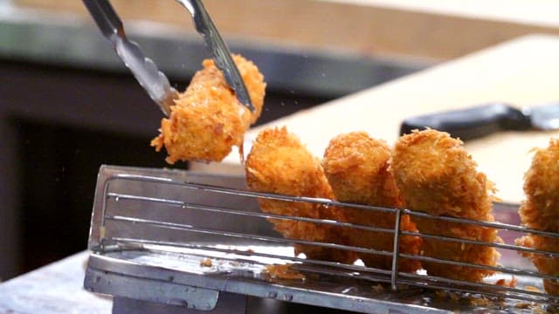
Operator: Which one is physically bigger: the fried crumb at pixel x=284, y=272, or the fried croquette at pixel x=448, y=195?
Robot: fried croquette
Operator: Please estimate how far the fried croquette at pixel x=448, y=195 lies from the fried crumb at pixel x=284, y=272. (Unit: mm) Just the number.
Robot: 117
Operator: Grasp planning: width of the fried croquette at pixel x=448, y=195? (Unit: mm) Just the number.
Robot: 52
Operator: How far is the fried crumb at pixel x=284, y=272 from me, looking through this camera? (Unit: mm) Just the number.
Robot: 1017
